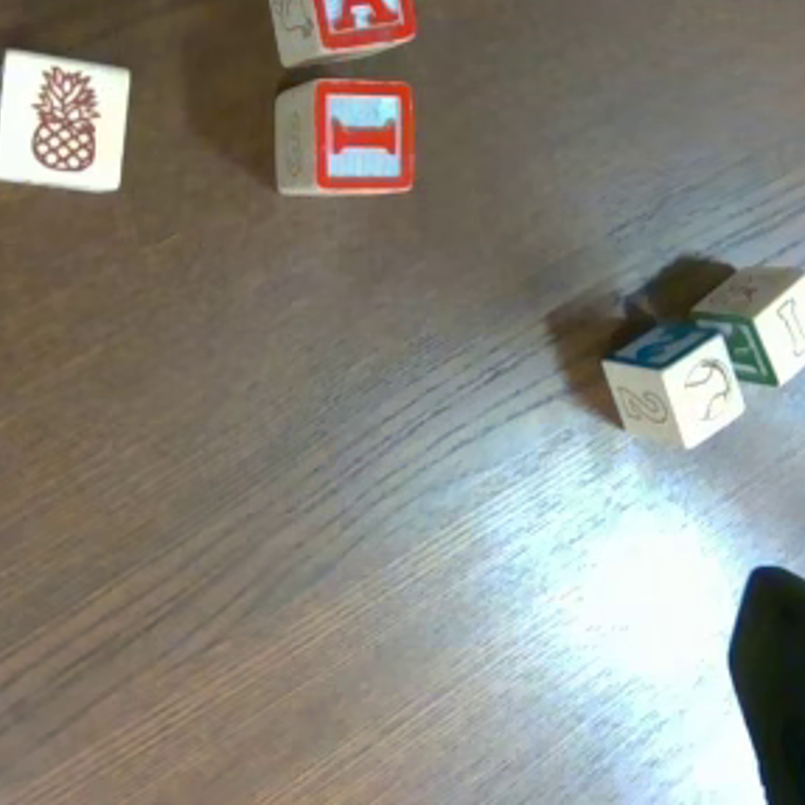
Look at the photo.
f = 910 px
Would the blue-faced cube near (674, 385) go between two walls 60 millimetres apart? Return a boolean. true
